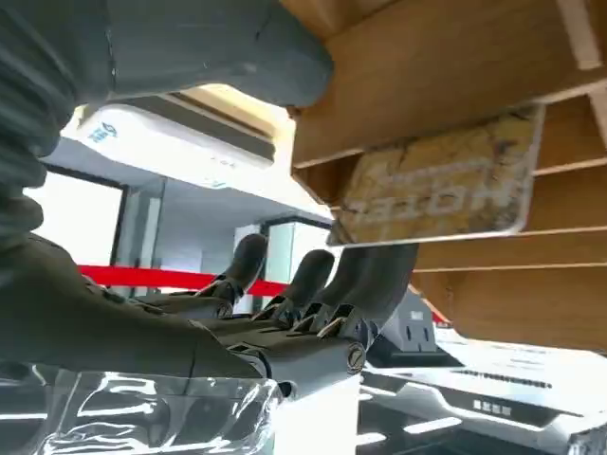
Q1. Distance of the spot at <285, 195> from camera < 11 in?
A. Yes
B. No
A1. B

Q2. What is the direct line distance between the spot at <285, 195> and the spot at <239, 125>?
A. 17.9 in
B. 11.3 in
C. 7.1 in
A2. C

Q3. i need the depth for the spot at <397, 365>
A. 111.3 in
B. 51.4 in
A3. B

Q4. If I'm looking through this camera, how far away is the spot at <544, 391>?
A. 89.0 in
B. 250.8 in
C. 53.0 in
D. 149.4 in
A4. B

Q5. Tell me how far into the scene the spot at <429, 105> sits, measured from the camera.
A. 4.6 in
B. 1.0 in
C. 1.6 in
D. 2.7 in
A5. A

